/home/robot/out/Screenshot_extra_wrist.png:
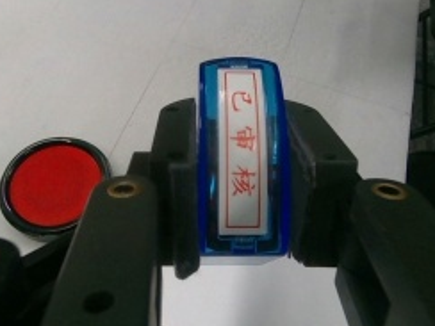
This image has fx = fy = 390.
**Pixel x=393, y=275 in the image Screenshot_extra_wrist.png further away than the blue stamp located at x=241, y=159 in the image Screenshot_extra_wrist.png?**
no

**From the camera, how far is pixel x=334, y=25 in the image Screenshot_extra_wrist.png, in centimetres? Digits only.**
34.8

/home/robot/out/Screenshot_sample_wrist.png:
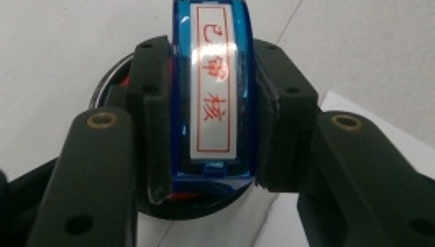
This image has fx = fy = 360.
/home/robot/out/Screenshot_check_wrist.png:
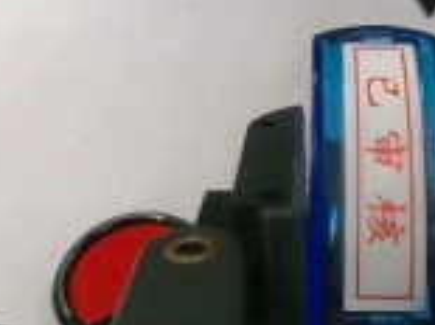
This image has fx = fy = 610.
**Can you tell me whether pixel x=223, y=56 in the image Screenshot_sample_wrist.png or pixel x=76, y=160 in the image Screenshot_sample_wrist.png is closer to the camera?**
pixel x=76, y=160 in the image Screenshot_sample_wrist.png

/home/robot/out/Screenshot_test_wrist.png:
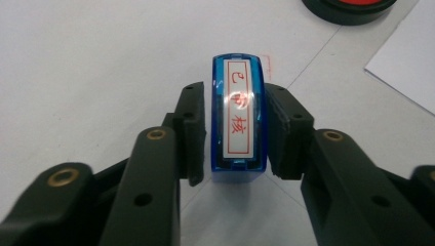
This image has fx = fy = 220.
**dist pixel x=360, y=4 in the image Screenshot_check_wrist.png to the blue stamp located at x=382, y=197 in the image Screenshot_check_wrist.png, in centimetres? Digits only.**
33.0

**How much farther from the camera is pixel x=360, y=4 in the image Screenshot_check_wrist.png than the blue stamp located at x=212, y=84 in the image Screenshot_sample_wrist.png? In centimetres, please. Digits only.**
30.1

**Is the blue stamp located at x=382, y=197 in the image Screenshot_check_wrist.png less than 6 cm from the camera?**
no

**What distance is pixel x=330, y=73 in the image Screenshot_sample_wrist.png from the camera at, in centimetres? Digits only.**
16.6

